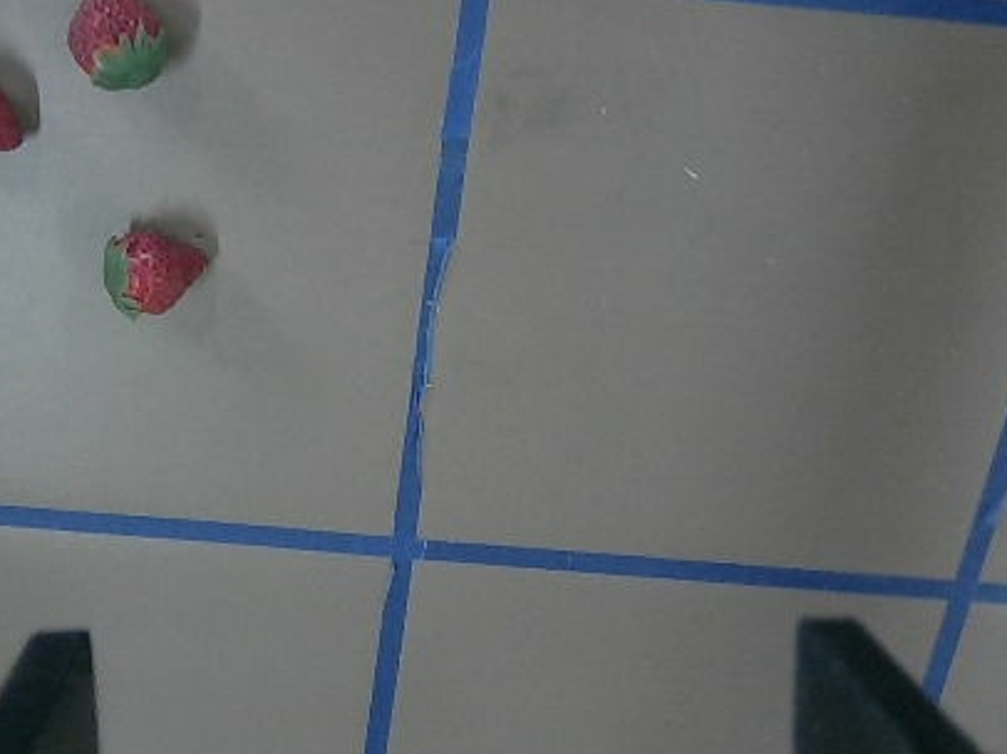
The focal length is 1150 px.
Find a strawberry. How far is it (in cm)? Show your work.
Pixel: (117, 40)
Endpoints: (83, 1), (150, 77)
Size in pixels = √((150 - 83)² + (77 - 1)²) = 101 px
Physical size ≈ 3.3 cm
Distance = focal length × physical size / size in pixels = 1150 × 3.3 / 101 = 37.6 cm
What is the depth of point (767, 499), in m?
0.47
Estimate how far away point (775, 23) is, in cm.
40.6
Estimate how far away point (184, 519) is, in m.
0.47
